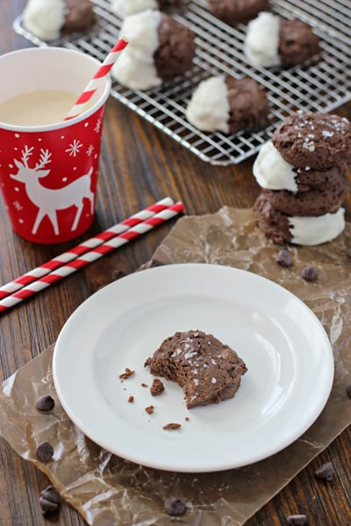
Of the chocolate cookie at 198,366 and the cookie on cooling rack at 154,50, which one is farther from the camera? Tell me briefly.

The cookie on cooling rack.

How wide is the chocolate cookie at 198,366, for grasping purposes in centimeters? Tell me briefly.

5.5 centimeters

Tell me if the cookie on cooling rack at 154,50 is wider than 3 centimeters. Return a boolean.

true

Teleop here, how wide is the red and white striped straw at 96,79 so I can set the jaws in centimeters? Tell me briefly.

0.6 centimeters, roughly.

